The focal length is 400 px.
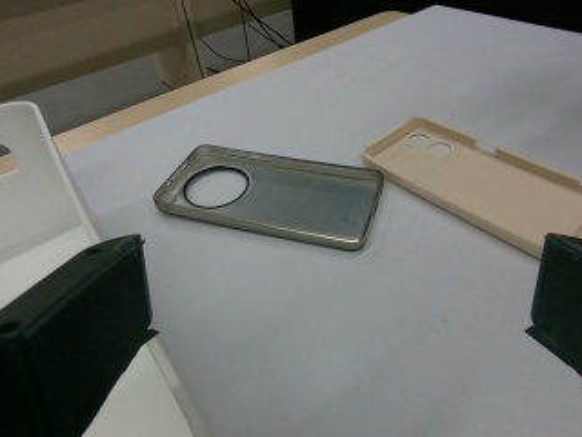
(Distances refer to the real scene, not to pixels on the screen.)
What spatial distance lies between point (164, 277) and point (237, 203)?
0.079 meters

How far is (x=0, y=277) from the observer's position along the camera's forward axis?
27.0 cm

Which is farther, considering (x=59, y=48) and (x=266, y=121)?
(x=59, y=48)

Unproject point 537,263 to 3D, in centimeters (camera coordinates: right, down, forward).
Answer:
(14.9, 2.7, 23.0)

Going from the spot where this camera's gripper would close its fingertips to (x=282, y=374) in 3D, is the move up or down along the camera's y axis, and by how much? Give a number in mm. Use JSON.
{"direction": "down", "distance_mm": 72}

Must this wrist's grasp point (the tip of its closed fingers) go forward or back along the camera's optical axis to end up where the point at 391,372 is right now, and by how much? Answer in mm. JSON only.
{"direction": "forward", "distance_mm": 80}

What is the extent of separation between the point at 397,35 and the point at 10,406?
1.925 feet

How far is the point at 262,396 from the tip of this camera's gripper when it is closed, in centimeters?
11.6

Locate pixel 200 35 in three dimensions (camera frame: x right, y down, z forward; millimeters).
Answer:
(-374, -765, 1655)

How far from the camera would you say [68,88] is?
226.9 centimetres

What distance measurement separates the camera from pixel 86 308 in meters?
0.070

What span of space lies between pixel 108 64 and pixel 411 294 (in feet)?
5.390

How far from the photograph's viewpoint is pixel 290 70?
0.485 metres

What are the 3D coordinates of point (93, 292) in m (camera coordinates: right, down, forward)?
(-0.035, 0.013, 0.072)

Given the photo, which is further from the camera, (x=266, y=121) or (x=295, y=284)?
(x=266, y=121)

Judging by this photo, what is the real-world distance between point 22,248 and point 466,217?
310mm

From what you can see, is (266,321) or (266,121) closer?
(266,321)

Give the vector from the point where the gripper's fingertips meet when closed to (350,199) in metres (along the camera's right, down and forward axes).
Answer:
(0.028, -0.021, 0.177)

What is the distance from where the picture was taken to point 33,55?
54.45 inches

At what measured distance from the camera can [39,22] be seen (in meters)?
1.342

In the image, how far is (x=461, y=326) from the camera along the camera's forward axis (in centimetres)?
20.6

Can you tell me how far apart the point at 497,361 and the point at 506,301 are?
0.126ft

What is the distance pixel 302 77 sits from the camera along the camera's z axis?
46.5 centimetres

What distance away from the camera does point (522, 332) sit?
199mm

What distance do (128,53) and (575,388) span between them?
5.672 ft

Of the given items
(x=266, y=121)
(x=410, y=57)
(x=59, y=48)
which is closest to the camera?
(x=266, y=121)

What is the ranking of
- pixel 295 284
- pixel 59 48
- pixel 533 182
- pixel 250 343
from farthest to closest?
pixel 59 48
pixel 533 182
pixel 295 284
pixel 250 343
